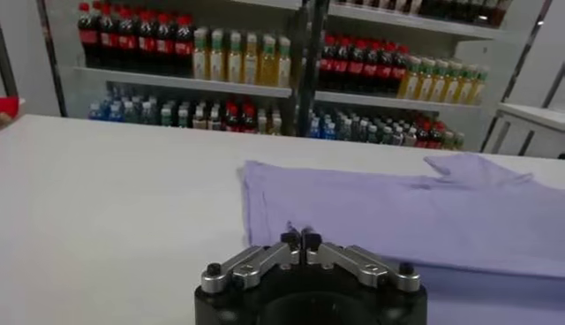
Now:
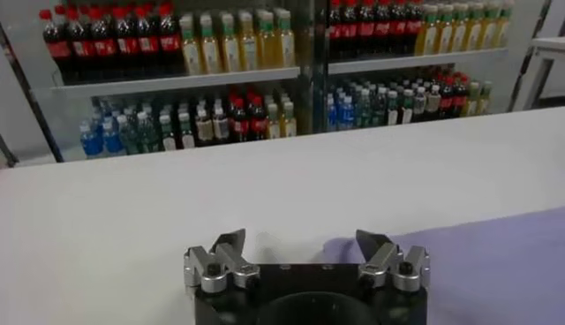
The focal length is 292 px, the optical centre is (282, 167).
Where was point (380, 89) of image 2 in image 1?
[362, 122]
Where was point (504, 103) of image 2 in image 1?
hidden
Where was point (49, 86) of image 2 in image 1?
[73, 65]
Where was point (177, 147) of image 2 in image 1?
hidden
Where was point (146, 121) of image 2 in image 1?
[149, 110]
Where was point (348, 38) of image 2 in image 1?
[338, 72]
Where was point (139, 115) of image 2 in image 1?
[144, 104]
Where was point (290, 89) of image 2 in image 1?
[282, 107]
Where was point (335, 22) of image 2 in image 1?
[328, 56]
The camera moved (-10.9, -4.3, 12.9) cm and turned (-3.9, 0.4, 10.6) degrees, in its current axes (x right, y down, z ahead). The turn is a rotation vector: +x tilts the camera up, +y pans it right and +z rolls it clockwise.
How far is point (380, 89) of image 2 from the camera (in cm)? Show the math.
Match in image 1: (362, 122)
Lens distortion: small
With the camera's turn undone = (362, 122) rotated by (3.9, -0.4, -10.6) degrees = (349, 88)
Parallax in x = 349 - 380 = -31 px
Pixels from centre = 349 - 282 = 67 px
Depth = (focal length * move right - pixels from centre * move ahead) / parallax = (292 * (-10.9) - 67 * 12.9) / (-31) = (-3182.8 - 864.3) / (-31) = -4047.1 / (-31) = 130.6 cm
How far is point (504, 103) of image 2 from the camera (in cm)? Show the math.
Match in image 1: hidden, so can't triangulate
Estimated depth ~ 139.6 cm
